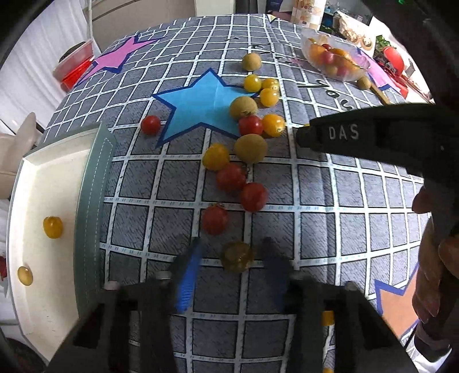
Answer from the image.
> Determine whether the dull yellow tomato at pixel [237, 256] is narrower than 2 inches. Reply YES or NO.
YES
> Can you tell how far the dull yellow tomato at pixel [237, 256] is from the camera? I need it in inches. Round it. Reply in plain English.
The dull yellow tomato at pixel [237, 256] is at a depth of 4 inches.
